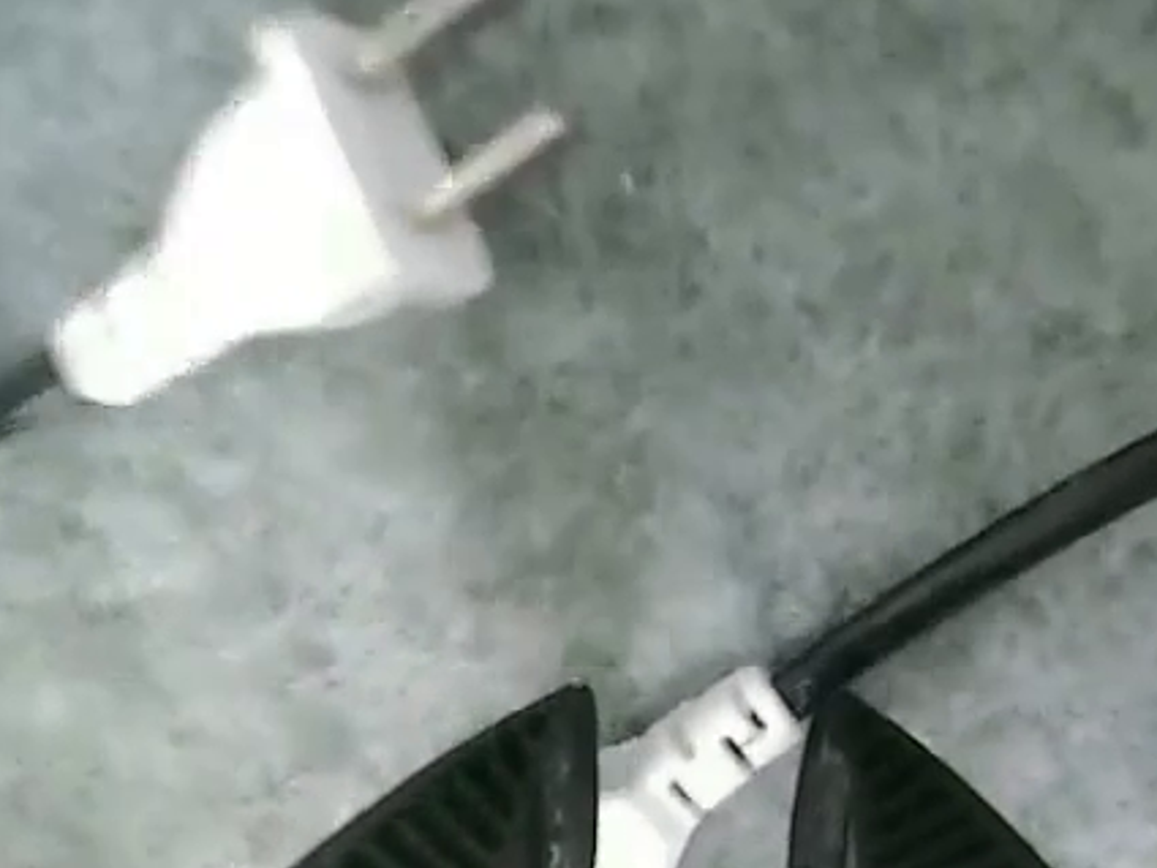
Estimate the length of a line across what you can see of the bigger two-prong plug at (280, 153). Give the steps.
Actual span ≈ 2.6 cm
Endpoints: (248, 49), (335, 327)
Apparent span = √((335 − 248)² + (327 − 49)²) = 291 px
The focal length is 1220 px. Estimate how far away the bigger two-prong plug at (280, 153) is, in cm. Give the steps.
Distance = focal length × actual span ÷ apparent span = 1220 × 2.6 ÷ 291 = 10.9 cm
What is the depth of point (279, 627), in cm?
12.7
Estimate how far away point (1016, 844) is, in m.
0.105
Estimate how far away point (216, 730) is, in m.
0.132
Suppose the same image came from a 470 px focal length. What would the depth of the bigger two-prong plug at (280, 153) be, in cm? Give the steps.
Distance = focal length × actual span ÷ apparent span = 470 × 2.6 ÷ 291 = 4.2 cm
